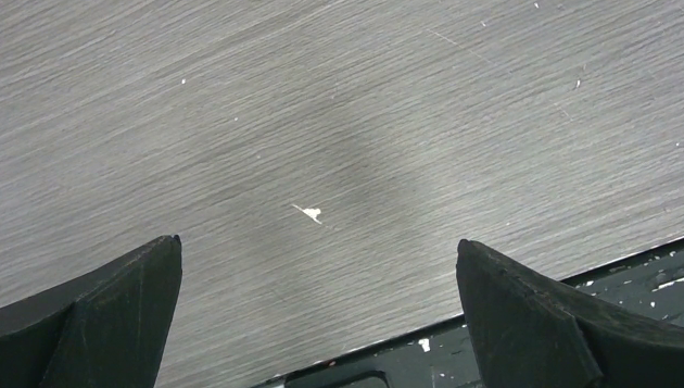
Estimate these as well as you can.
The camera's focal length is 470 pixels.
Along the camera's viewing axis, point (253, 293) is 0.33 m out.
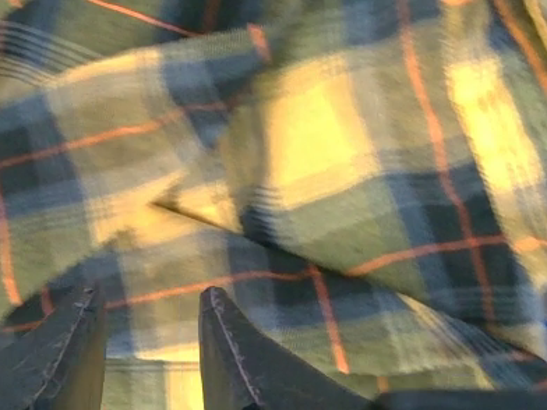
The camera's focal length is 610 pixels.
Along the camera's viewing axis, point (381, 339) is 0.25 m out.
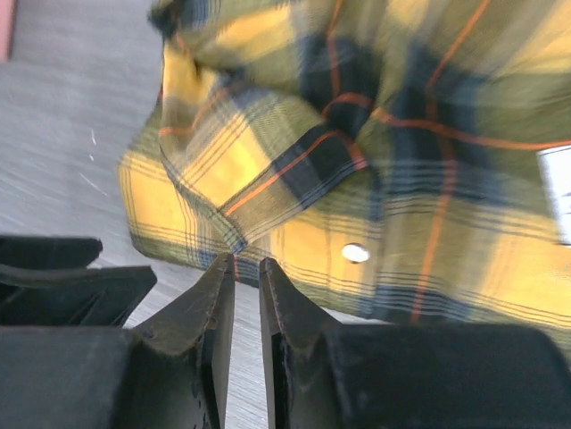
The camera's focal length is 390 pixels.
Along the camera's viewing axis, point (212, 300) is 0.10 m out.
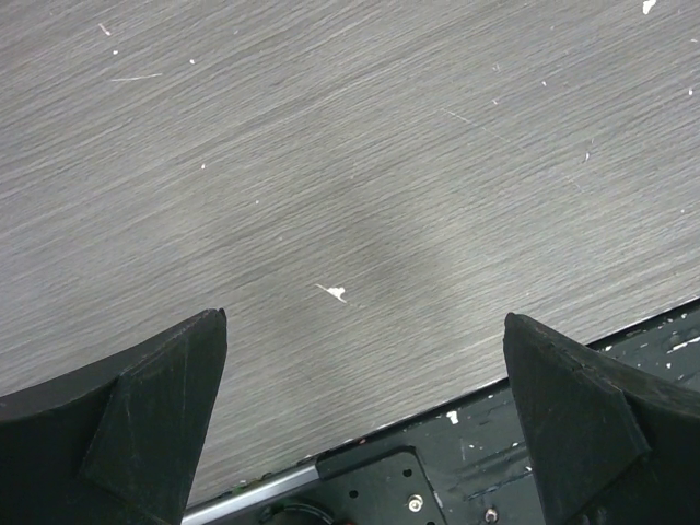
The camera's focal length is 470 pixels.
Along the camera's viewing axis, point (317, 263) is 0.33 m out.
